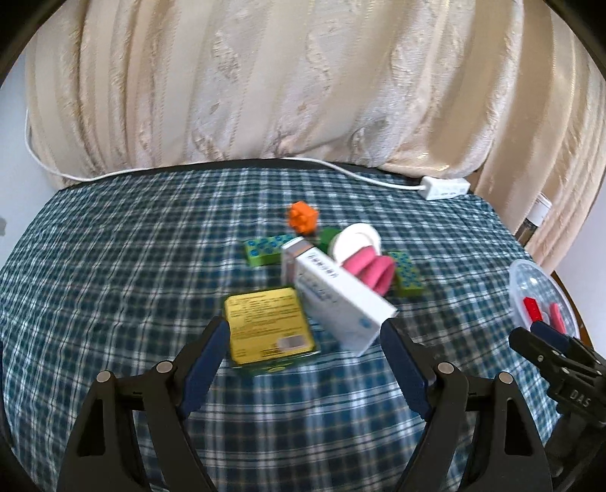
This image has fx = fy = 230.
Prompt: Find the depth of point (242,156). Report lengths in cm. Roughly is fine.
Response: 46cm.

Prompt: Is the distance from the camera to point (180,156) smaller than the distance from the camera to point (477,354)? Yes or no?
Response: No.

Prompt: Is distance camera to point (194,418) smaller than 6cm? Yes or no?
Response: No.

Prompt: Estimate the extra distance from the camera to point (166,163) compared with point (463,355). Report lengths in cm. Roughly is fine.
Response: 23cm.

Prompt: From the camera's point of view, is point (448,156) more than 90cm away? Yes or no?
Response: No.

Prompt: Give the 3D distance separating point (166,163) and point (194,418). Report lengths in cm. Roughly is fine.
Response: 50cm.

